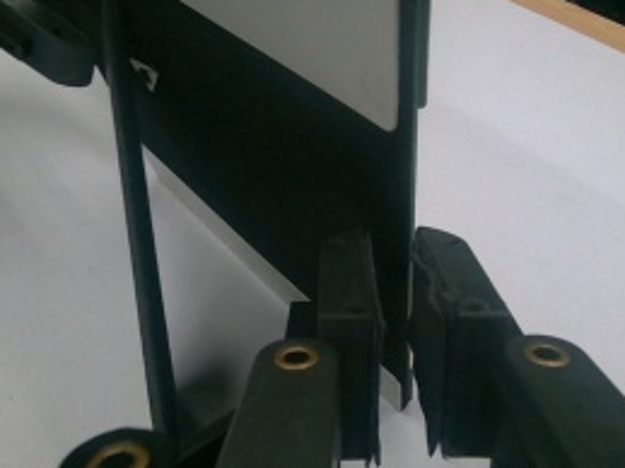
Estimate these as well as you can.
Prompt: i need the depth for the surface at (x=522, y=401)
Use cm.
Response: 6.3

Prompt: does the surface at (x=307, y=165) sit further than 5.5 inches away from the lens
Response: no

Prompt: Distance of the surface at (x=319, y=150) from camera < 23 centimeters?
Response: yes

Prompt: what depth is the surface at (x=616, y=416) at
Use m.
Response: 0.056

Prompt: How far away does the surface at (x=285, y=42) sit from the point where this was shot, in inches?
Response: 3.5

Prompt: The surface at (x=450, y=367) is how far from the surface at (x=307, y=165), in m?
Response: 0.053

